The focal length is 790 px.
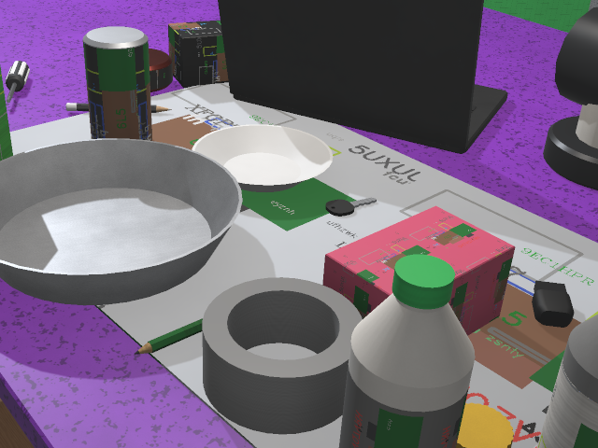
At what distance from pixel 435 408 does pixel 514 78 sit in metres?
0.834

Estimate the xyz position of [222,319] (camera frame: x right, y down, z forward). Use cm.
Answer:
(-5.1, 6.4, 52.9)

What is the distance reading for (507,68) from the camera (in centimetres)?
117.5

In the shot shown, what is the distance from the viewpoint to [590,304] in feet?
2.137

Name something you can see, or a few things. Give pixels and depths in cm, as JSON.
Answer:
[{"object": "key", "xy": [346, 206], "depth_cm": 76.6}]

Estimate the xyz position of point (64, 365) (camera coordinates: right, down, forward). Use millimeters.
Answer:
(-165, 100, 556)

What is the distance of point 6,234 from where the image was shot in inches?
27.10

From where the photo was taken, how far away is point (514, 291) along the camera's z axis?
662 millimetres

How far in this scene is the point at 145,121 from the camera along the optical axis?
845mm

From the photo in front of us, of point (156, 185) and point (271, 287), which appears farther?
point (156, 185)

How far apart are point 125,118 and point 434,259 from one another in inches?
20.06

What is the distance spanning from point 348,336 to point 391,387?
0.422 feet

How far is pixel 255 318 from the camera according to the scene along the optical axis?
1.863ft

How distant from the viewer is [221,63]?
40.81 inches

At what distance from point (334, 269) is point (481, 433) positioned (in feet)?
0.511

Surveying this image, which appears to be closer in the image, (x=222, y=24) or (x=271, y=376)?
(x=271, y=376)

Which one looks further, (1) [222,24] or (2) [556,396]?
(1) [222,24]

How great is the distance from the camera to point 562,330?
61.8 centimetres
